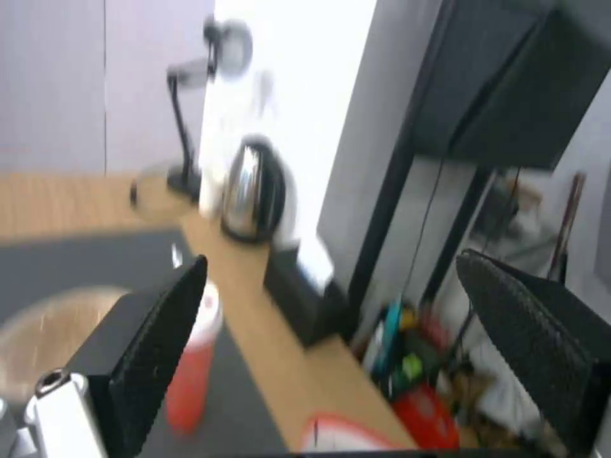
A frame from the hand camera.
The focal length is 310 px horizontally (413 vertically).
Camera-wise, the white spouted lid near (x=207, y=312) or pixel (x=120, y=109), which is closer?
white spouted lid near (x=207, y=312)
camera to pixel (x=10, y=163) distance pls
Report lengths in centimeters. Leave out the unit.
126.6
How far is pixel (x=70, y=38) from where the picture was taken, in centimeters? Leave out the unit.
117.1
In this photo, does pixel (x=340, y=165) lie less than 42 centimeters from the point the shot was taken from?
Nope.
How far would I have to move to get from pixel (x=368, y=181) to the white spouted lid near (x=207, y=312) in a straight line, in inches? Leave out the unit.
22.7
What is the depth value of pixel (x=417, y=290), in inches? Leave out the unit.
50.1
